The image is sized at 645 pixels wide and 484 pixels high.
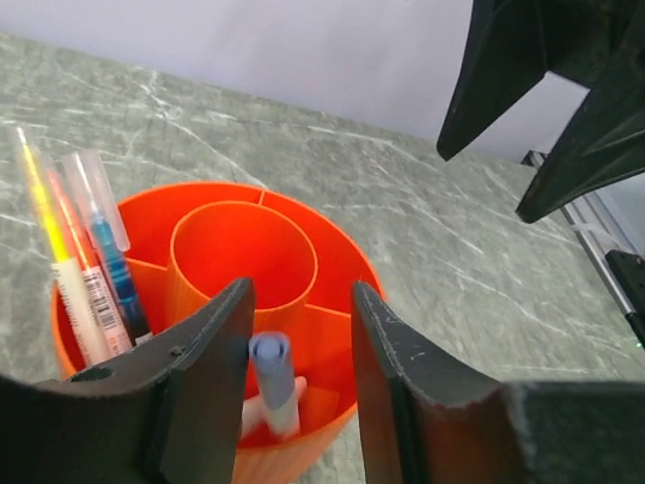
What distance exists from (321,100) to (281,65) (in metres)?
0.06

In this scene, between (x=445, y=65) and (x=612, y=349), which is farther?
(x=445, y=65)

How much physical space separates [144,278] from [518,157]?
580 millimetres

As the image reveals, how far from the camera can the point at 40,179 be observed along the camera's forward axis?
0.18 m

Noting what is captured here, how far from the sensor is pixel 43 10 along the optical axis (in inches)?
19.28

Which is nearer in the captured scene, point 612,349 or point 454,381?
point 454,381

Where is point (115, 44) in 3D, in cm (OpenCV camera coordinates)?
(-23.1, -21.9, 51.4)

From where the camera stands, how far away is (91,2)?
0.49 m

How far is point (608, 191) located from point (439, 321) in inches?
16.09

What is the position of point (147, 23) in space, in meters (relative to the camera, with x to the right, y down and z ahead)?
(-0.190, -0.237, 0.501)

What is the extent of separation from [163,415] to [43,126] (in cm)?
40.8

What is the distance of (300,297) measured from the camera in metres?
0.19

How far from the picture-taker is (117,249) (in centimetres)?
19.6

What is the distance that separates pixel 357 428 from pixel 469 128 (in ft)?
0.61

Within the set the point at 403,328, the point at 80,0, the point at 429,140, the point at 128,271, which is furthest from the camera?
the point at 429,140

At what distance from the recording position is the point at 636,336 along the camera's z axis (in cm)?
42.8

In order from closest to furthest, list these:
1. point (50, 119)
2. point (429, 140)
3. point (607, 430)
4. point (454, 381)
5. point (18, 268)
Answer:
point (607, 430) → point (454, 381) → point (18, 268) → point (50, 119) → point (429, 140)

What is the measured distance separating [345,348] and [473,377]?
0.16 meters

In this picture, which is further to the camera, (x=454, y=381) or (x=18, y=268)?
(x=18, y=268)

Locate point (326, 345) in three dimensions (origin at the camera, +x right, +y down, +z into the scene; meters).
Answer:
(0.002, 0.052, 0.235)

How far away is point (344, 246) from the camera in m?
0.26

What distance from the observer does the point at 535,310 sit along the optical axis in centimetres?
41.1

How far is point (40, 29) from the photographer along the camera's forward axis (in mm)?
503
